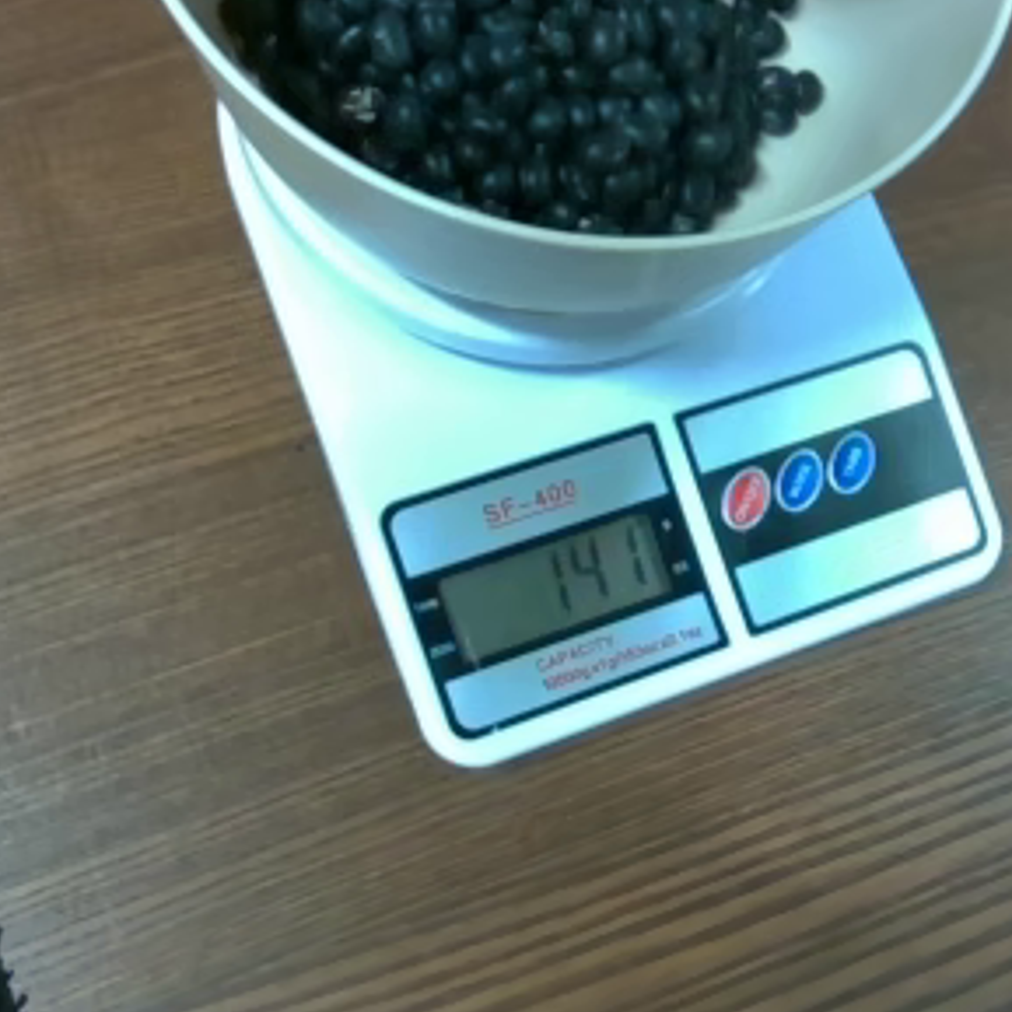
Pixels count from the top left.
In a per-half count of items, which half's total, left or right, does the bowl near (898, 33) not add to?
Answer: left
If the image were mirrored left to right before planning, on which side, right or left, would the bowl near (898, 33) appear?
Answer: left
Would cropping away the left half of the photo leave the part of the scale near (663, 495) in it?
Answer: yes
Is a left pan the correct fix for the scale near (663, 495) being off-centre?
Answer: no
